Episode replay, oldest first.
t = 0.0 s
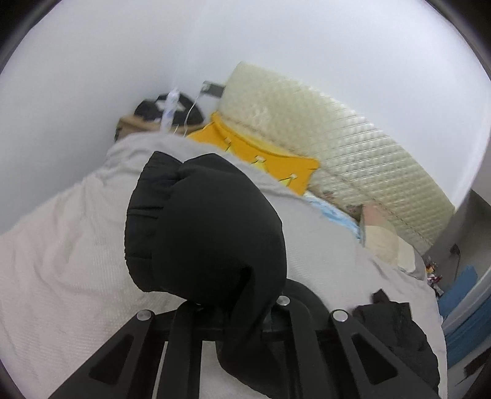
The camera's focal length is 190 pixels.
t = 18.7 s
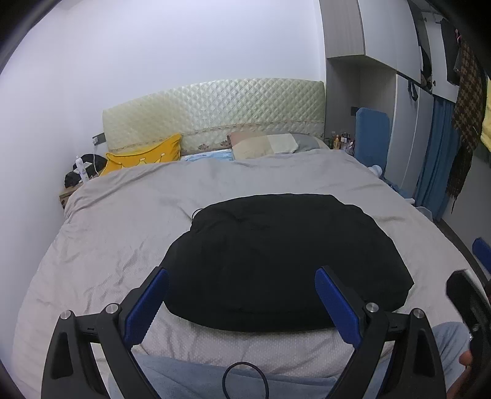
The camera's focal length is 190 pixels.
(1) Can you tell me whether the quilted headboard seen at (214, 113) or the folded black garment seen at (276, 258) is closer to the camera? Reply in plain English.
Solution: The folded black garment is nearer.
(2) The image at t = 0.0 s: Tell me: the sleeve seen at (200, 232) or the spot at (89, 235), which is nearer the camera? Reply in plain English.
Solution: The sleeve seen at (200, 232), it seems.
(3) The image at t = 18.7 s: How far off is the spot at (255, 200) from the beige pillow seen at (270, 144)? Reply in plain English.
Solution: Roughly 0.754m in a straight line.
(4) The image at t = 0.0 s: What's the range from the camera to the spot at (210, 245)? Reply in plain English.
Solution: 0.074m from the camera.
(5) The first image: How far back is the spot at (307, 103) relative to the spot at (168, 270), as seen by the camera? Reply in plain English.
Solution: It's 0.727m farther away.
